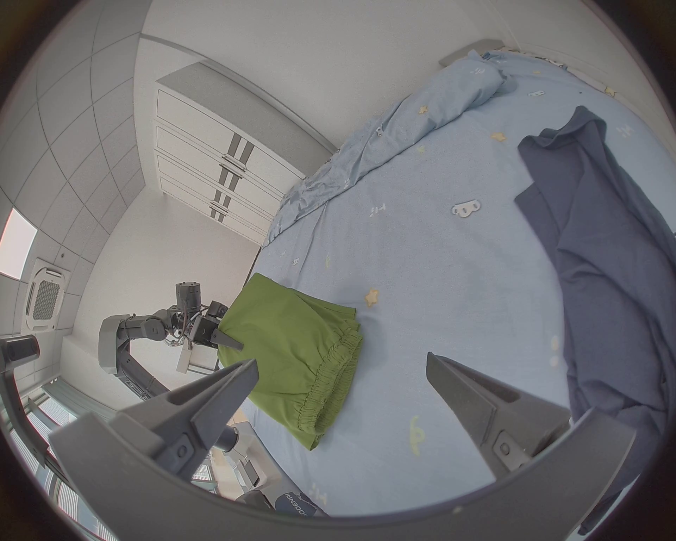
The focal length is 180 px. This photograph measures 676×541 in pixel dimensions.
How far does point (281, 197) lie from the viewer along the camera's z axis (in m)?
1.606

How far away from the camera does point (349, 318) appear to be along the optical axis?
32.8cm

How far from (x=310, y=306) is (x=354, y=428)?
217 millimetres

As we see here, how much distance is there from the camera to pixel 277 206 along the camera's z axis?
1.733m

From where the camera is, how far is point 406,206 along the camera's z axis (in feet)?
1.245

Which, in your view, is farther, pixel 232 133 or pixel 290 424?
pixel 232 133

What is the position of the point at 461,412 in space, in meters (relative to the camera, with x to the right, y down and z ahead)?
(0.052, 0.059, 0.055)

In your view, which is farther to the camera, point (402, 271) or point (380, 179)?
point (380, 179)

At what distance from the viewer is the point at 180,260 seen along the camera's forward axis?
2.133 m

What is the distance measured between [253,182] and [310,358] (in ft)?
5.514

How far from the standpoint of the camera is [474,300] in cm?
20.3

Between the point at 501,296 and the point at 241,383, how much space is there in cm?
26.9

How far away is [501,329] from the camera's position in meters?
0.162

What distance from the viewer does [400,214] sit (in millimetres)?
385

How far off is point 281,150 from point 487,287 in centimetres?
152.7

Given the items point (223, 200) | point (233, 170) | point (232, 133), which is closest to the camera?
point (232, 133)

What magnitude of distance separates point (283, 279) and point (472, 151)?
74.5cm

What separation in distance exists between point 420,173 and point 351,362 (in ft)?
1.446

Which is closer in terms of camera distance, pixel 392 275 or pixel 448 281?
pixel 448 281

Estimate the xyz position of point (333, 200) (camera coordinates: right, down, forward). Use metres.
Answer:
(-0.017, -0.292, 0.723)

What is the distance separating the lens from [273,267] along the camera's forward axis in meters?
0.944

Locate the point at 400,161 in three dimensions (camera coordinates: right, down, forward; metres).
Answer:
(0.189, -0.328, 0.478)

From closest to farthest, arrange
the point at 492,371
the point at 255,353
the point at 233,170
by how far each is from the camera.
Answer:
1. the point at 492,371
2. the point at 255,353
3. the point at 233,170
